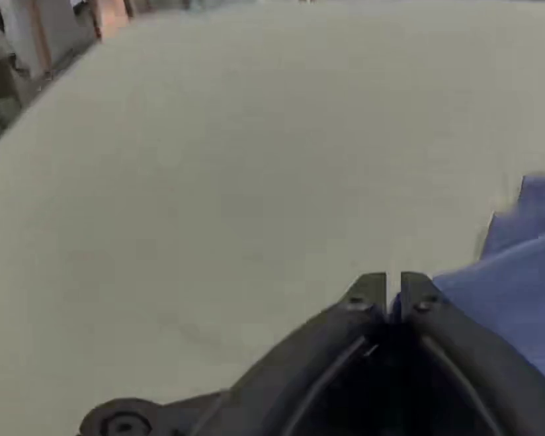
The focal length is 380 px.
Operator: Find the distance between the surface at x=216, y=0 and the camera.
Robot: about 245.4 cm
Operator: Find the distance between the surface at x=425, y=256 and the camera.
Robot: about 32.9 cm
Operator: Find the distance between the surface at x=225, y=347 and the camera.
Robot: about 32.1 cm
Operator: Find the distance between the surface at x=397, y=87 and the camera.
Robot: about 50.8 cm
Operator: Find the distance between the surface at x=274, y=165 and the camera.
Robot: about 45.6 cm
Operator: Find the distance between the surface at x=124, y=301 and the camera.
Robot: about 37.3 cm
